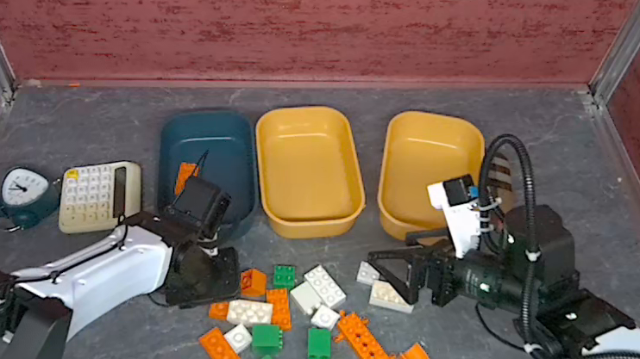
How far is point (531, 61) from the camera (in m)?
1.24
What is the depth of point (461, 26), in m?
1.17
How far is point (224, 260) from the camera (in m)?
0.84
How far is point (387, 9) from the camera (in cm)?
114.4
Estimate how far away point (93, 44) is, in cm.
120.2
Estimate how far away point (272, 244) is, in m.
1.02
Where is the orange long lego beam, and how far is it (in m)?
(354, 332), 0.904 m
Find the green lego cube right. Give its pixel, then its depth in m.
(318, 343), 0.874 m
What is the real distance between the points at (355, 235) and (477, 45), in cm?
46.5
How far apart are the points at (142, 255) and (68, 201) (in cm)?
47.2
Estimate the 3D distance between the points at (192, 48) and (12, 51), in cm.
35.5
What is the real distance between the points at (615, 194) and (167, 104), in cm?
83.4
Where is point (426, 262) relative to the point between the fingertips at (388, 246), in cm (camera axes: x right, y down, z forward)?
2.7, 0.3, -9.2
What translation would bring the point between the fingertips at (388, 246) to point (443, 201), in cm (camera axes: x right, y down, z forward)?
5.3, -6.5, -7.1
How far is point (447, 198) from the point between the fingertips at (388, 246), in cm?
11.6
